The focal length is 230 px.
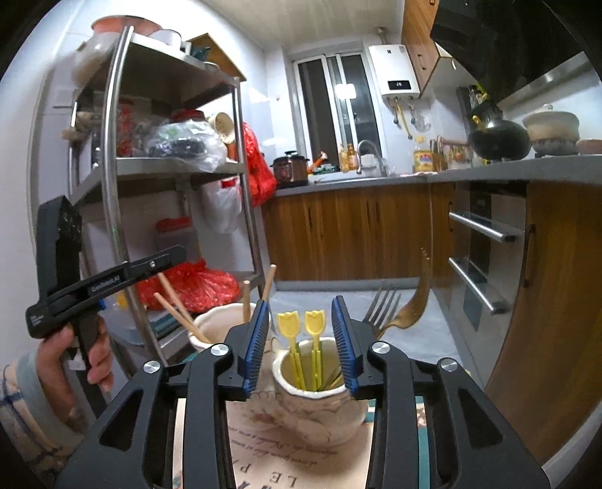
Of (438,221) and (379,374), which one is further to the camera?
(438,221)

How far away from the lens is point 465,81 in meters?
1.010

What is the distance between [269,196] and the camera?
1.522 metres

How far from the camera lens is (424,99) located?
1520 mm

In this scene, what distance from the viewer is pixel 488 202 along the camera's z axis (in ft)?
1.778

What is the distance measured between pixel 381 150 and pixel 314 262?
3.997 ft

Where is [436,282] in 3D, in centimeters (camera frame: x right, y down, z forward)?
(87.6, 22.0, 131.5)

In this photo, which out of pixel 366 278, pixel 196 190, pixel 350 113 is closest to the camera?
pixel 196 190

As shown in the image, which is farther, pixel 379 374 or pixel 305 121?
pixel 305 121

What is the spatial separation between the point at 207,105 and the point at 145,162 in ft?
3.134

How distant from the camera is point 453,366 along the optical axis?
2.50 inches

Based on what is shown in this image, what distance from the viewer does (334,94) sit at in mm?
1914

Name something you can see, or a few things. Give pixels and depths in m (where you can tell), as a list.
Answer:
- cream pot [320, 406]: 0.150 m
- gold fork [418, 305]: 0.144 m
- chopstick pot [222, 327]: 0.230 m
- steel shelf rack [112, 188]: 0.337 m
- dark fork [384, 305]
- red bag [195, 286]: 0.618 m

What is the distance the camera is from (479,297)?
555mm

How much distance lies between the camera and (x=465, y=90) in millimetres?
1117

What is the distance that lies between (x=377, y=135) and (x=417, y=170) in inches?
23.83

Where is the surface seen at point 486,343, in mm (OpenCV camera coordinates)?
(608, 313, 532)

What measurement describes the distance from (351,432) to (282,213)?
1.561 metres
